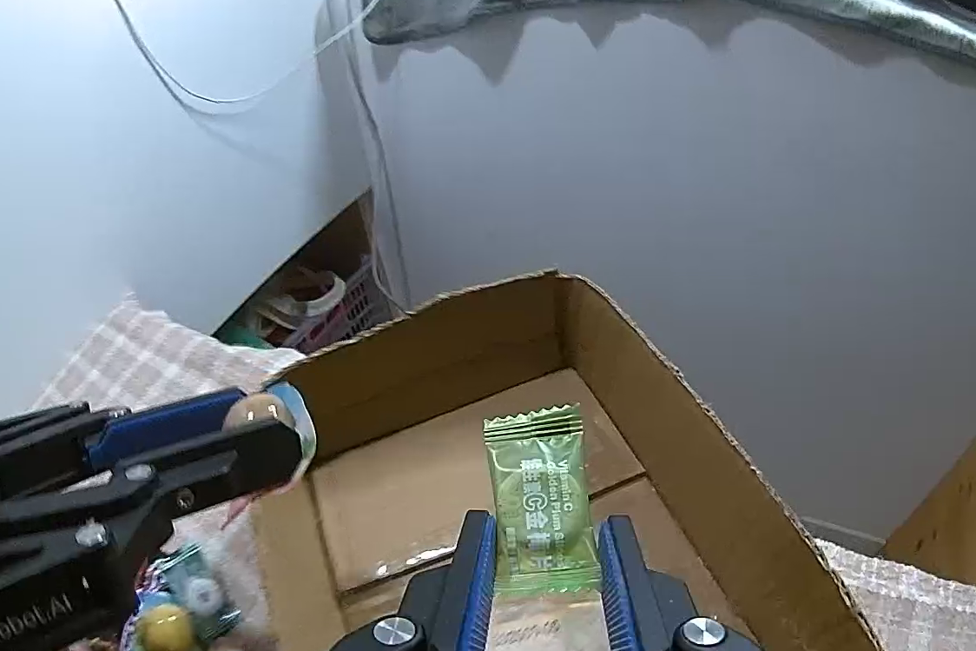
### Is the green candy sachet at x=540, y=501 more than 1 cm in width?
yes

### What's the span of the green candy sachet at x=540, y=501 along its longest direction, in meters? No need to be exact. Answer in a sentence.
The longest measurement of the green candy sachet at x=540, y=501 is around 0.04 m.

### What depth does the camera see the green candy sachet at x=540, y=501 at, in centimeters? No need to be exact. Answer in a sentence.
The range from the camera to the green candy sachet at x=540, y=501 is 12 cm.

